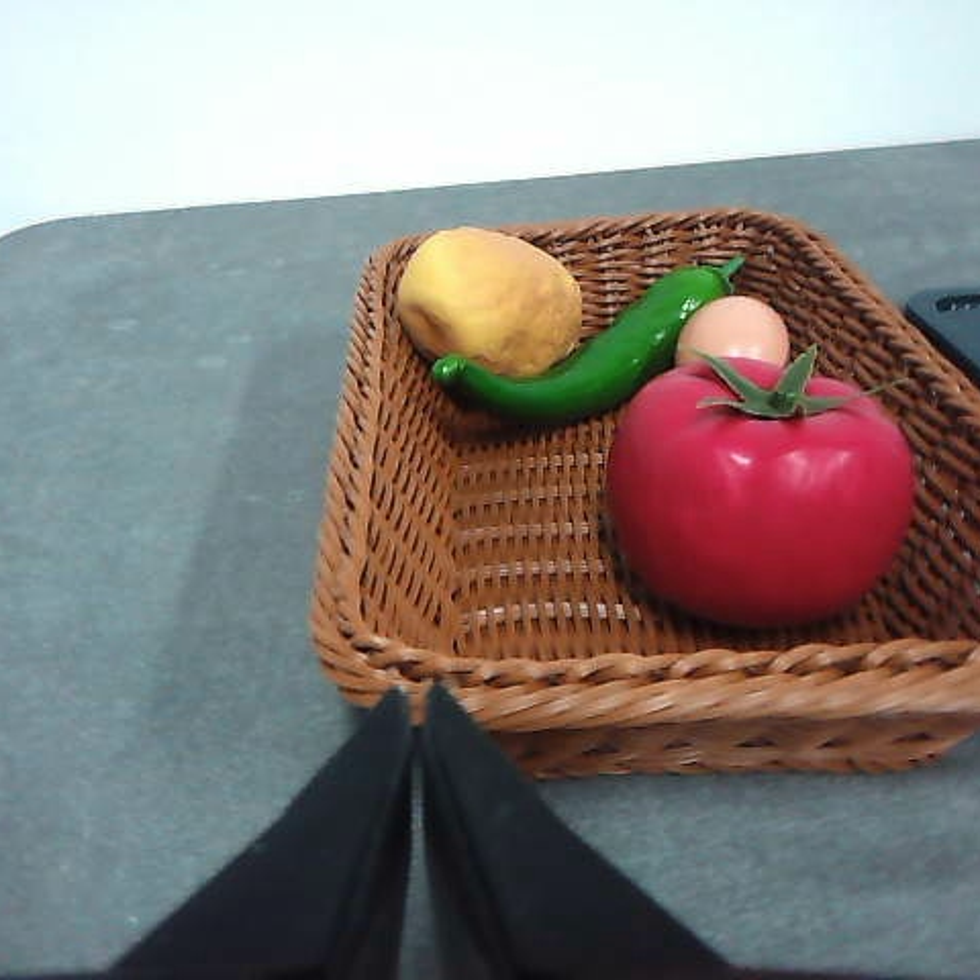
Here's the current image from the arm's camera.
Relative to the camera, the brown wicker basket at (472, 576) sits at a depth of 0.311 metres.
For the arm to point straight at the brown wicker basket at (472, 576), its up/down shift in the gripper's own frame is 0.065 metres down.
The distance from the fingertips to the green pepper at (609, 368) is 0.278 metres.
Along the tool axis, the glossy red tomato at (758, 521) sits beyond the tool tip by 0.116 metres.
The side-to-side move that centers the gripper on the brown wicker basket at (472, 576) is 0.017 metres right.
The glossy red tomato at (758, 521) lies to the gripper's right.
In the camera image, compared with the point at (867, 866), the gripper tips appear higher.
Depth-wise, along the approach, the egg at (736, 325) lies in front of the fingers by 0.259 metres.
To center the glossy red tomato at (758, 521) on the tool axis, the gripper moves 0.087 metres right and 0.020 metres down.
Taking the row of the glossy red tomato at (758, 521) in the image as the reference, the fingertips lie below it.
